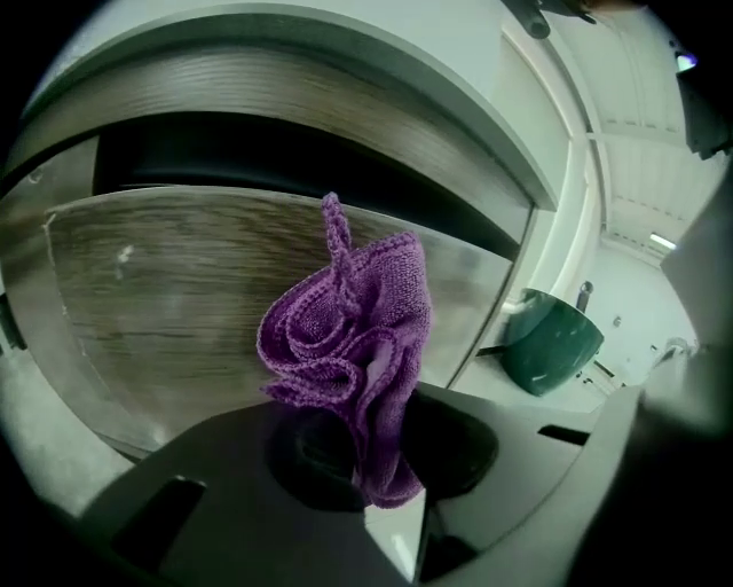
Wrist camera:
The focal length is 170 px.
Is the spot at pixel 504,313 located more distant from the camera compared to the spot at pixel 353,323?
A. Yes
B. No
A
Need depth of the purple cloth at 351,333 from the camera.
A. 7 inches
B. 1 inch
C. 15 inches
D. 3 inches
D
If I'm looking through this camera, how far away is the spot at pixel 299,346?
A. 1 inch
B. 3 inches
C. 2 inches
B
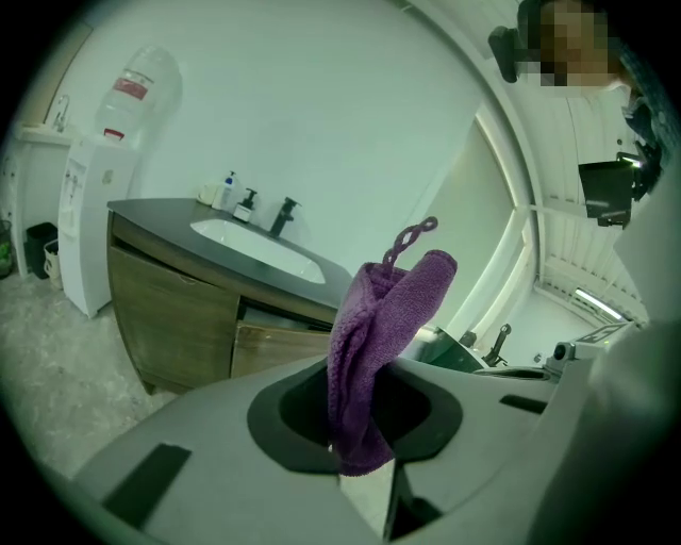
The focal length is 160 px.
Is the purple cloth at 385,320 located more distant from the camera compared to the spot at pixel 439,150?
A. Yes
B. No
B
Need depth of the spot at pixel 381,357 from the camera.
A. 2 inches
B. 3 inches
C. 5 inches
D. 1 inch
B
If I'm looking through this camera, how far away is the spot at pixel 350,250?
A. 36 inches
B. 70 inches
A
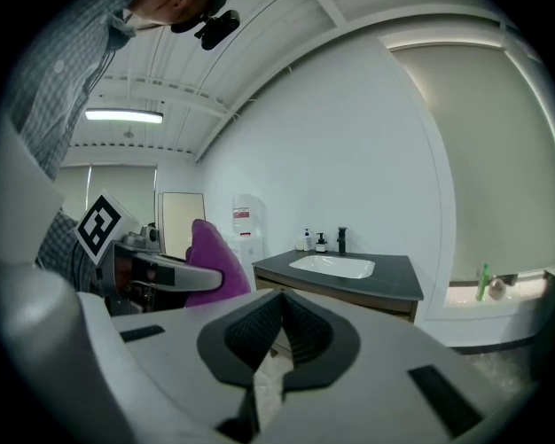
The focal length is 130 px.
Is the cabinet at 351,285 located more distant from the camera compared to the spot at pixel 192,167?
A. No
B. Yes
A
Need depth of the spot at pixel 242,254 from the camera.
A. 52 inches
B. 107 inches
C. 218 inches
A
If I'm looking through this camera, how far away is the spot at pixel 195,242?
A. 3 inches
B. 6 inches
B
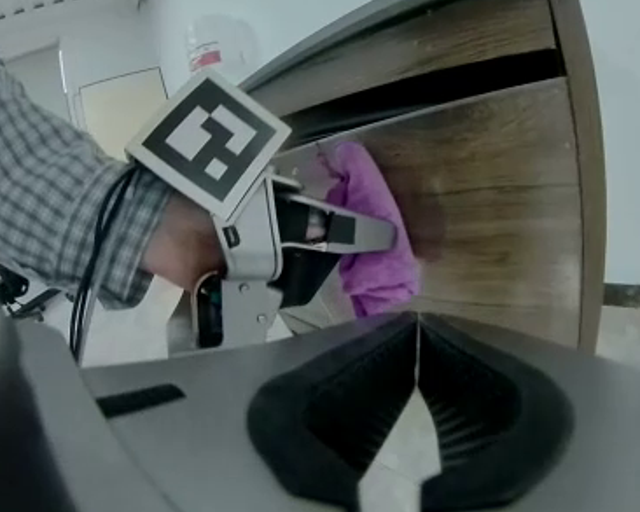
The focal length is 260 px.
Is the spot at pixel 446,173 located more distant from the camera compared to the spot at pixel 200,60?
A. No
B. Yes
A
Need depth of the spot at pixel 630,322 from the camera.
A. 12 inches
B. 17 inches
B
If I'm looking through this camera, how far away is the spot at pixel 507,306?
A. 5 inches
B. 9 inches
B
